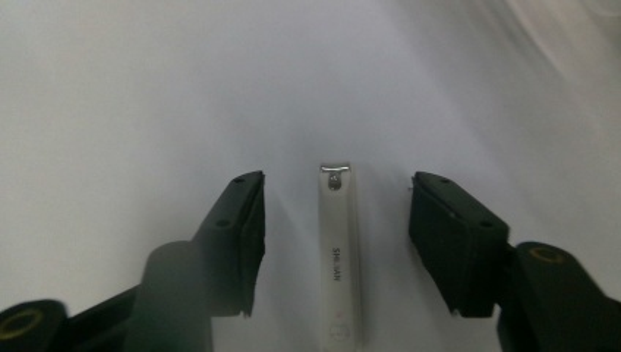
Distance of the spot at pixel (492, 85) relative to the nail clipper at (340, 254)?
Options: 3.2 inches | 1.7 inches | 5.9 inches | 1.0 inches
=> 3.2 inches
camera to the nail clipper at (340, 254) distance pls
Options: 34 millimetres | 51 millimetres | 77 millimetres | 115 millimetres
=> 115 millimetres
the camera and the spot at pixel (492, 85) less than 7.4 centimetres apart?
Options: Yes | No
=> No
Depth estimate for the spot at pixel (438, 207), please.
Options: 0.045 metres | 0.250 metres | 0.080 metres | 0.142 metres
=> 0.080 metres
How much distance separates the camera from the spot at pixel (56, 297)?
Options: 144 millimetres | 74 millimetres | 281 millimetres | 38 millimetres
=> 144 millimetres
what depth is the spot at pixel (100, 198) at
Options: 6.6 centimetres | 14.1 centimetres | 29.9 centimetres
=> 14.1 centimetres
